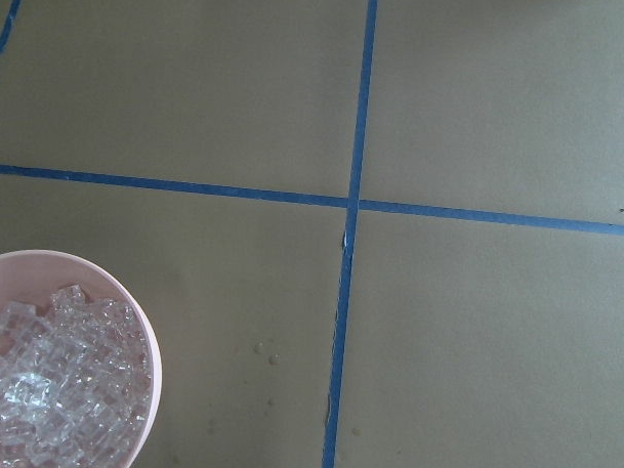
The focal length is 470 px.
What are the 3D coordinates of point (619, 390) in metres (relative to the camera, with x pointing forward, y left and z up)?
(0.421, -0.274, -0.140)

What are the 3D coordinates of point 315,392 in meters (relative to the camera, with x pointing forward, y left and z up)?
(0.425, -0.003, -0.142)

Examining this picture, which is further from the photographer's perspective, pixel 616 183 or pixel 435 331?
pixel 616 183

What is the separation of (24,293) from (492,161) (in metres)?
0.45

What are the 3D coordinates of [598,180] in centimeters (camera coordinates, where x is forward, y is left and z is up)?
(47.0, -28.6, 5.3)

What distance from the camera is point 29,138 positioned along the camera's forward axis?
491 millimetres

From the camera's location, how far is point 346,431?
416mm

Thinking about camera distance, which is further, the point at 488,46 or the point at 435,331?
the point at 488,46

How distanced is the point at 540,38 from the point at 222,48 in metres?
0.35

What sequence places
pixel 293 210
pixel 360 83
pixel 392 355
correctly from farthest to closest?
1. pixel 360 83
2. pixel 293 210
3. pixel 392 355

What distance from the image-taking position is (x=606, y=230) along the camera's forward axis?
458mm

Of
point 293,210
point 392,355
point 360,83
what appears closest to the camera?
point 392,355

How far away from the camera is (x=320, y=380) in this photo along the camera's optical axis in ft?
1.40

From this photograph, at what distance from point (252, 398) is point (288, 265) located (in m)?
0.12

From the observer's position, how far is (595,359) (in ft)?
1.40

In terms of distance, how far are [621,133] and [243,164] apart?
1.273 feet

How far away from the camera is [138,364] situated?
0.40 meters

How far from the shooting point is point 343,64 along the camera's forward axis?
507mm

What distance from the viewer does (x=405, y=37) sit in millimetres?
514

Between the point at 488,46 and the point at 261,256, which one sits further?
the point at 488,46

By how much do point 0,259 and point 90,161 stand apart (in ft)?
0.50

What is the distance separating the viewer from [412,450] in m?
0.41

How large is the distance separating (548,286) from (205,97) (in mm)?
391
